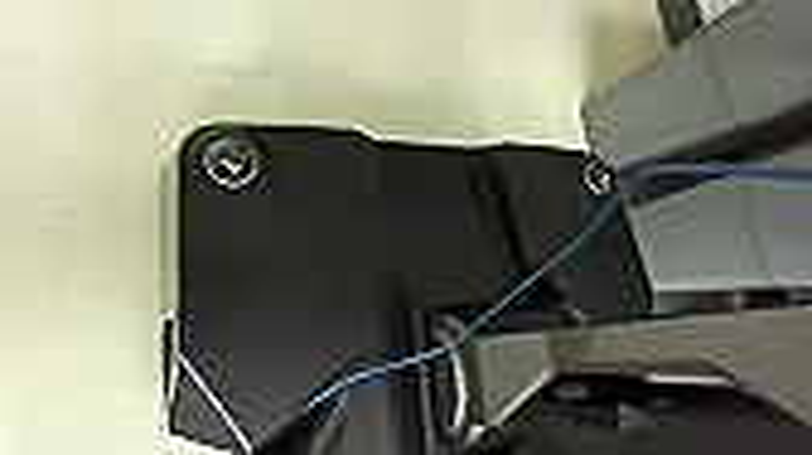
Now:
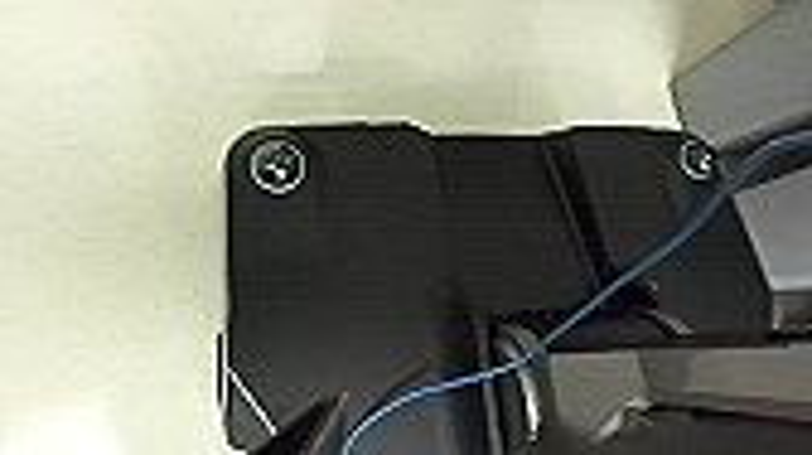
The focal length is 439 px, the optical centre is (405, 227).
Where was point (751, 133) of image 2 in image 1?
[643, 158]
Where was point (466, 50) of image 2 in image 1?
[406, 63]
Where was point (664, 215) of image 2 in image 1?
[572, 224]
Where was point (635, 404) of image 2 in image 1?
[543, 375]
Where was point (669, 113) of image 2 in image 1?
[579, 136]
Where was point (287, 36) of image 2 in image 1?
[233, 32]
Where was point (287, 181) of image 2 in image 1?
[240, 177]
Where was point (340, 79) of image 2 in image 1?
[285, 80]
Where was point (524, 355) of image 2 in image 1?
[456, 338]
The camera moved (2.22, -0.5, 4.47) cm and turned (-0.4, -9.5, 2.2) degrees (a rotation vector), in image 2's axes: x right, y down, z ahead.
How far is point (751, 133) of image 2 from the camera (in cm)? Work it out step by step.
Match in image 1: (643, 158)
Lens distortion: small
Corrected for the turn = (643, 158) rotated by (0.4, 9.5, -2.2) degrees = (745, 135)
Disparity in x = 745 - 751 = -6 px, too small to triangulate
Depth ~ 87.2 cm
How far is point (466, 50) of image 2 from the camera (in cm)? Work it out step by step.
Match in image 1: (406, 63)
Lens distortion: small
Corrected for the turn = (406, 63) rotated by (0.4, 9.5, -2.2) degrees = (473, 56)
Disparity in x = 473 - 466 = 7 px, too small to triangulate
Depth ~ 89.7 cm
